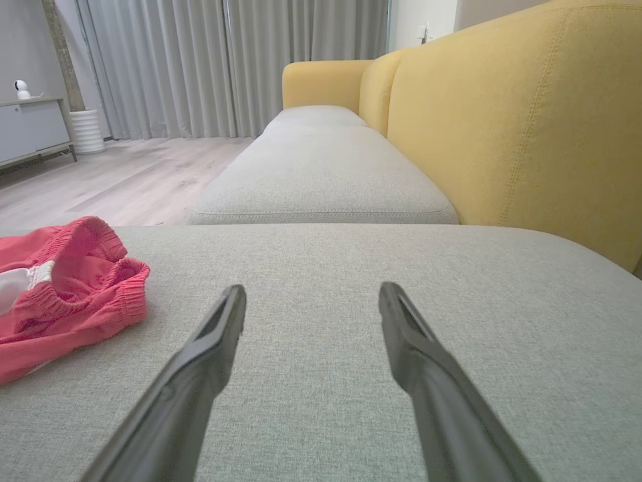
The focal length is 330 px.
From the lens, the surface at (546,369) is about 224 mm away.
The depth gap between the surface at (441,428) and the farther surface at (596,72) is 415 mm.
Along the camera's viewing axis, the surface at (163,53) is 3409 mm out.
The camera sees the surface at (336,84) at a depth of 2670 mm.
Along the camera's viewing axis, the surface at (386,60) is 1734 mm out.
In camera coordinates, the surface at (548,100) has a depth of 507 mm.
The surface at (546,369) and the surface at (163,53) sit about 4154 mm from each other.
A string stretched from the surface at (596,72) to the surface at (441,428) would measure 614 mm.
